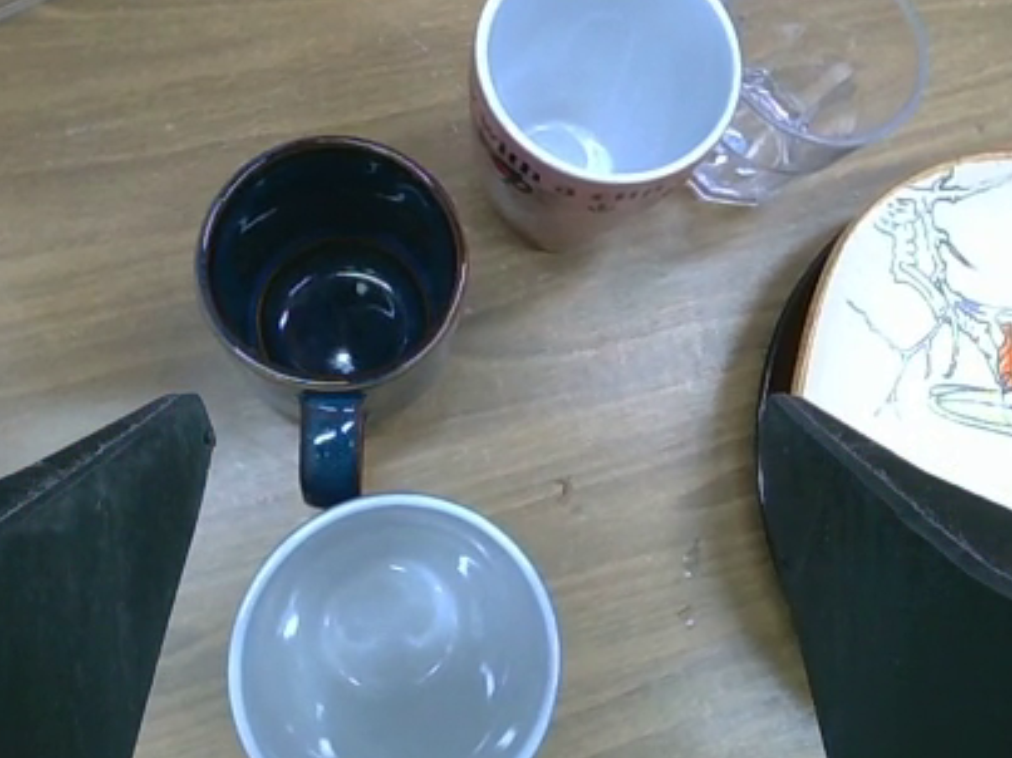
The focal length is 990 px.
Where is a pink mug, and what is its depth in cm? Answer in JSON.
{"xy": [603, 51], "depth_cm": 29.1}
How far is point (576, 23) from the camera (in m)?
0.280
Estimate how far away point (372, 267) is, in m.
0.299
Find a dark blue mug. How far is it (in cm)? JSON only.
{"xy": [330, 264], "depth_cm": 29.4}
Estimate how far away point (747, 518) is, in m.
0.311
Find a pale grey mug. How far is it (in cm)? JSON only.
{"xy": [398, 641], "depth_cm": 27.7}
